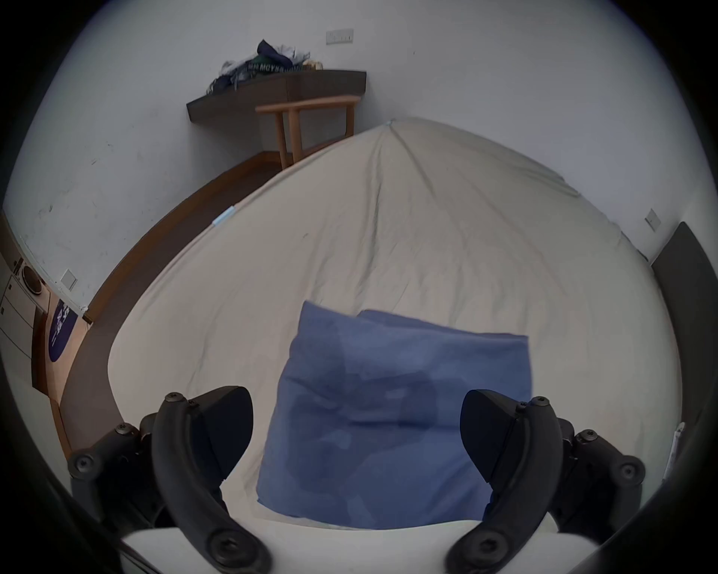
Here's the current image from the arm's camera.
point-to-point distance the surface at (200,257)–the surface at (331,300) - 22.4cm.
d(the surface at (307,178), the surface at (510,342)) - 45.5cm.
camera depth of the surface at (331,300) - 23.6cm.
